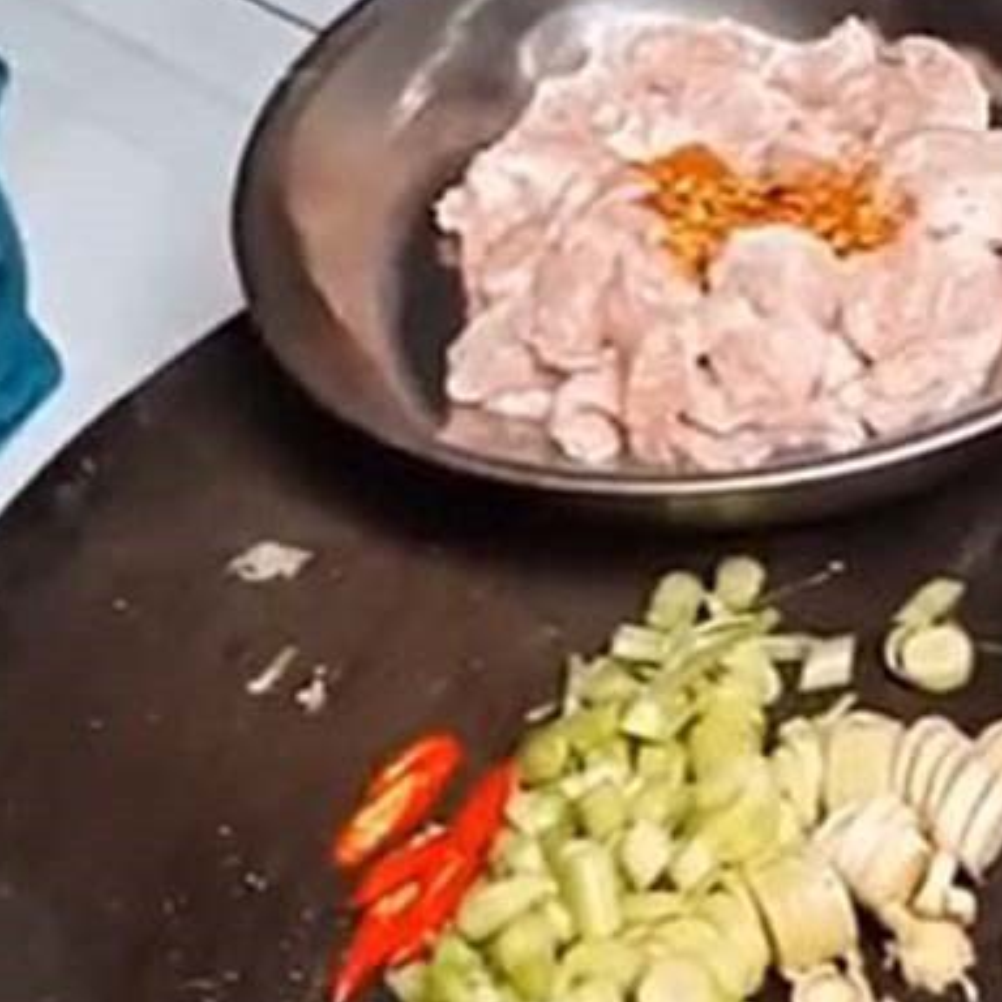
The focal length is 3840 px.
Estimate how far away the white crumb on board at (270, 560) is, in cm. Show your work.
Opposite edges: (228, 568), (313, 556)
Actual size ≈ 2.0 cm
Size in the image = √((313 - 228)² + (568 - 556)²) = 86 px
Depth = focal length · actual size / size in the image = 3840 · 2.0 / 86 = 89.3 cm
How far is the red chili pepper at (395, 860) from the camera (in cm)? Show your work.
Opposite edges: (352, 896), (447, 836)
Actual size ≈ 2.3 cm
Size in the image = √((447 - 352)² + (896 - 836)²) = 112 px
Depth = focal length · actual size / size in the image = 3840 · 2.3 / 112 = 78.9 cm
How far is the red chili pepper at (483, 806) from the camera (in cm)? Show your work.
Opposite edges: (513, 761), (461, 852)
Actual size ≈ 2.1 cm
Size in the image = √((513 - 461)² + (852 - 761)²) = 105 px
Depth = focal length · actual size / size in the image = 3840 · 2.1 / 105 = 76.8 cm
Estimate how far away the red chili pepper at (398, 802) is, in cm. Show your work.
Opposite edges: (457, 739), (334, 861)
Actual size ≈ 3.6 cm
Size in the image = √((457 - 334)² + (861 - 739)²) = 173 px
Depth = focal length · actual size / size in the image = 3840 · 3.6 / 173 = 79.9 cm
